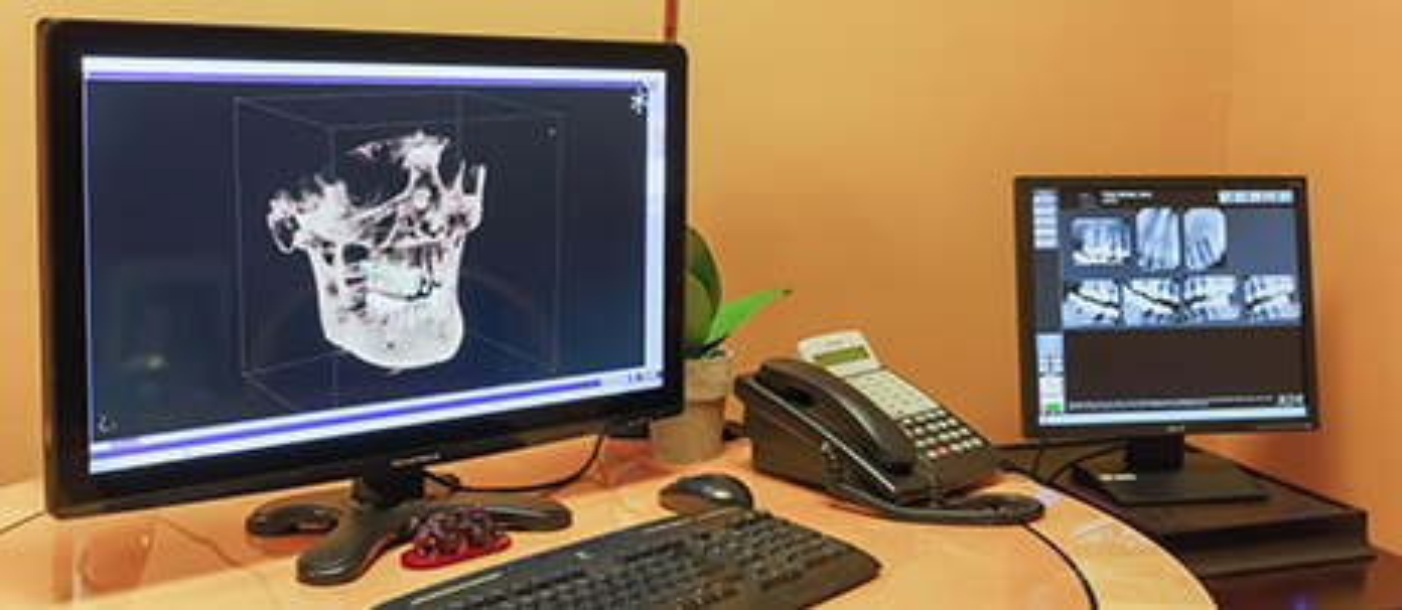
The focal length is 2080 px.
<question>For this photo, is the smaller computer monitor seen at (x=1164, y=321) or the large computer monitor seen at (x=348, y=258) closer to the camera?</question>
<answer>the large computer monitor</answer>
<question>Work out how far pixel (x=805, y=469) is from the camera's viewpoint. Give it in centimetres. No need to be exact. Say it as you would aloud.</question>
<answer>two hundred seven centimetres</answer>
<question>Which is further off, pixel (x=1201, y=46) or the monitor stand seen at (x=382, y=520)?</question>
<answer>pixel (x=1201, y=46)</answer>
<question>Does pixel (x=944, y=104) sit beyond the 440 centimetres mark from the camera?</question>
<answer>no</answer>
